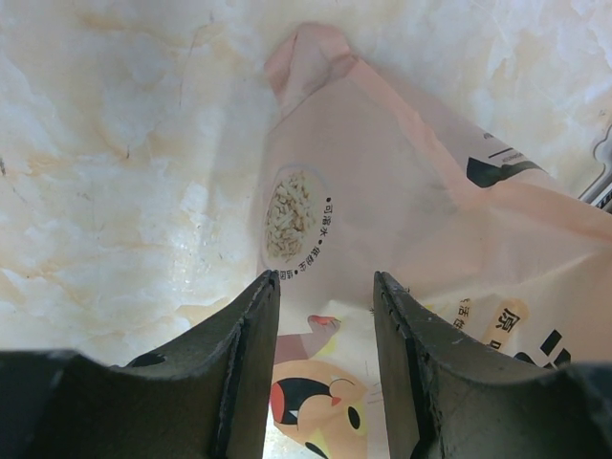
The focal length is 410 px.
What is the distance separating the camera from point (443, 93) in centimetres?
23.9

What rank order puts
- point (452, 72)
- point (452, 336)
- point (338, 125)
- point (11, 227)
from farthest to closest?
1. point (452, 72)
2. point (11, 227)
3. point (338, 125)
4. point (452, 336)

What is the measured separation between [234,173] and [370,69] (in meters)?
0.090

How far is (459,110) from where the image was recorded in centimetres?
24.5

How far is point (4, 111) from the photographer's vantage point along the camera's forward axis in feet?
0.637

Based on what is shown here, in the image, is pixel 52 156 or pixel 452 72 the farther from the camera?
pixel 452 72

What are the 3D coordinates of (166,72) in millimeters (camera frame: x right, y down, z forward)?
(-67, -76, 203)

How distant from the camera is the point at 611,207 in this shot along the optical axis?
301 mm

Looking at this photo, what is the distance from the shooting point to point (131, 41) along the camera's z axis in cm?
19.4

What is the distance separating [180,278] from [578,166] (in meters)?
0.280

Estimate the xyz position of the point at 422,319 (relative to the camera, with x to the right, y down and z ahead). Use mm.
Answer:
(28, 22, 98)

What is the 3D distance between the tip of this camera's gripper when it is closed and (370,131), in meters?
0.076

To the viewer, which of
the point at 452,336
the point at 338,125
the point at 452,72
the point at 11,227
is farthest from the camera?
the point at 452,72

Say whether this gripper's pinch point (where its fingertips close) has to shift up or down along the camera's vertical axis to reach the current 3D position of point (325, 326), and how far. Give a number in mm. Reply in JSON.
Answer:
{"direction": "down", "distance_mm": 24}

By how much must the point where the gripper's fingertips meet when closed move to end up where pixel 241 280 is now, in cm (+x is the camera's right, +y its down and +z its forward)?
(-4.7, 1.2, 10.8)

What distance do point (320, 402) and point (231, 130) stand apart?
0.142 meters

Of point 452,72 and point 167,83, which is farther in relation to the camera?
point 452,72

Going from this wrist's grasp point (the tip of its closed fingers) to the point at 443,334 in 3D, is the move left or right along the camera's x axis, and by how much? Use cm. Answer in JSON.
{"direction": "right", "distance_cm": 2.3}

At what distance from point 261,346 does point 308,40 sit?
0.159 metres

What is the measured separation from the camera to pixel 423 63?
0.229 metres

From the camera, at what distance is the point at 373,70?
20.3 centimetres

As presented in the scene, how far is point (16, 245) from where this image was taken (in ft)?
0.716

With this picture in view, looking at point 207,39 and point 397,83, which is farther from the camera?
point 397,83

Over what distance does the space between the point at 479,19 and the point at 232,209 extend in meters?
0.176

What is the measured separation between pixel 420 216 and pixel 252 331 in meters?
0.107

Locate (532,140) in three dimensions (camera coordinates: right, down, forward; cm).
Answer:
(15.0, -5.9, 26.6)

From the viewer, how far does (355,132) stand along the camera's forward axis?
0.617ft
